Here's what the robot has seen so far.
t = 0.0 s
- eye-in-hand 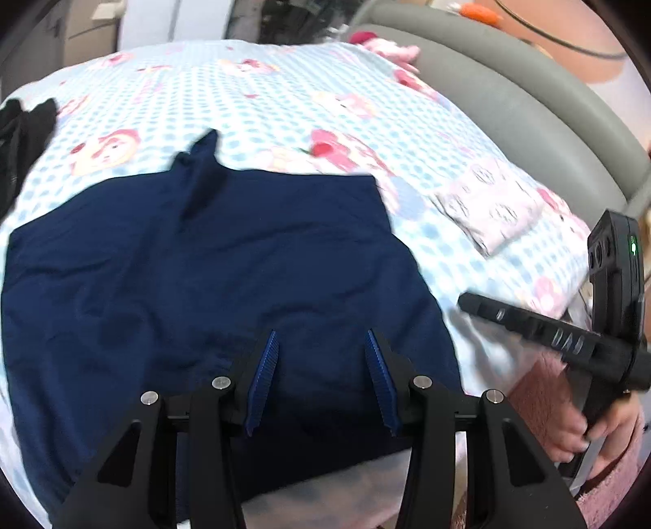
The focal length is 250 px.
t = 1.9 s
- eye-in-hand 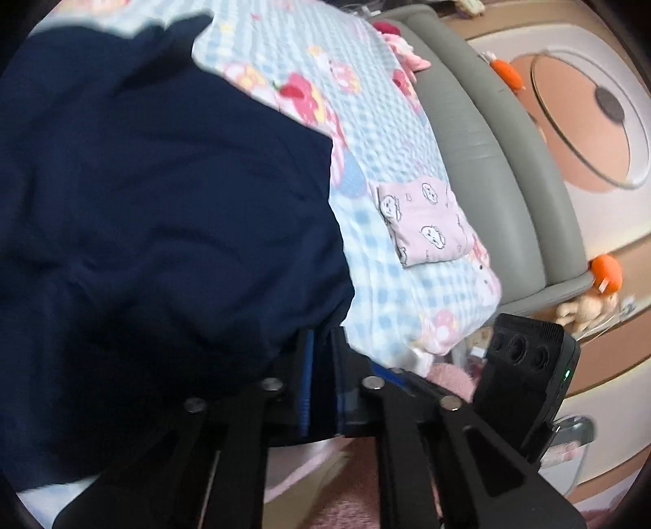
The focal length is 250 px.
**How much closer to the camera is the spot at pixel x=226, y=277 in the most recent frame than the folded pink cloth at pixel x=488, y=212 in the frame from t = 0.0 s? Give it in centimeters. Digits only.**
17.4

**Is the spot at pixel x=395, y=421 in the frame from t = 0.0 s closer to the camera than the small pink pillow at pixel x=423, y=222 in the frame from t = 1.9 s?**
Yep.

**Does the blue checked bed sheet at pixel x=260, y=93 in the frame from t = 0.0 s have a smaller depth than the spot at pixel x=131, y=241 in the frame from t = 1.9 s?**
Nope.

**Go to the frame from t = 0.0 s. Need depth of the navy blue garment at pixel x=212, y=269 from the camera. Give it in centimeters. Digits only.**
15.7

